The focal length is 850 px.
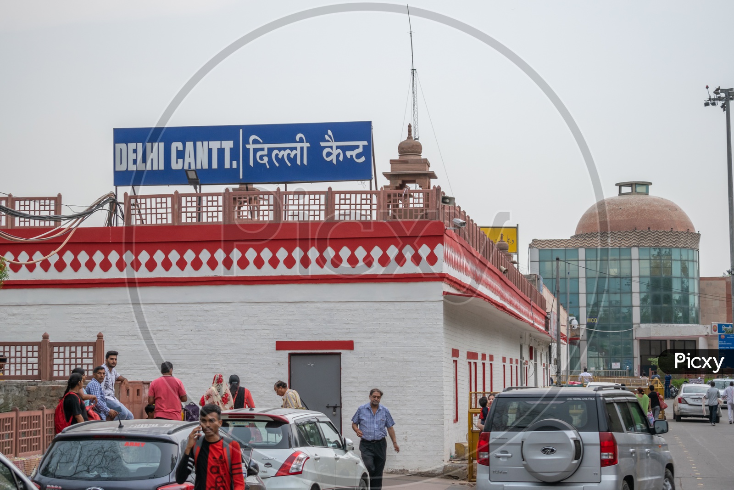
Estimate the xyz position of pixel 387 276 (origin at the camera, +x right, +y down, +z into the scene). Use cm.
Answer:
(42, 66, 1769)

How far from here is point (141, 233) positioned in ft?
60.5

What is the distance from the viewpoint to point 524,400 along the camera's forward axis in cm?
1030

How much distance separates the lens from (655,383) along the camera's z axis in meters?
43.6

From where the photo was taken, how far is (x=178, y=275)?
1828 cm

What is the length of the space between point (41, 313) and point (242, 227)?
478 cm

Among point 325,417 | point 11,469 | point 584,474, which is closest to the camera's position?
point 11,469

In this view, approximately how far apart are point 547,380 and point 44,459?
5057 cm

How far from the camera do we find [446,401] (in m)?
17.8

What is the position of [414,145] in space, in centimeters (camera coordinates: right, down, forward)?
(127, -269, 2305)

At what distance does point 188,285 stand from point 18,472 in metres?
11.6

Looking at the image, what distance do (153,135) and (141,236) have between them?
321 cm

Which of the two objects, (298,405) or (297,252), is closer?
(298,405)

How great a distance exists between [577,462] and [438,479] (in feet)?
23.9

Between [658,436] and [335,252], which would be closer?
[658,436]

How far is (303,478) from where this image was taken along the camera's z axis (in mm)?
10008

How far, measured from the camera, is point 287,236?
18156mm

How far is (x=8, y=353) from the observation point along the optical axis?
57.4ft

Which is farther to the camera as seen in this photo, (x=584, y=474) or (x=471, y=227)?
(x=471, y=227)

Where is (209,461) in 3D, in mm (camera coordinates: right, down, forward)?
(-1360, 1865, 7359)

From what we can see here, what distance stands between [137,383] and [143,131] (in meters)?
6.75

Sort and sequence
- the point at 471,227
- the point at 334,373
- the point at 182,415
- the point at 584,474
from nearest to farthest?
the point at 584,474 < the point at 182,415 < the point at 334,373 < the point at 471,227

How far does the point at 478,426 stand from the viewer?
17.3 metres
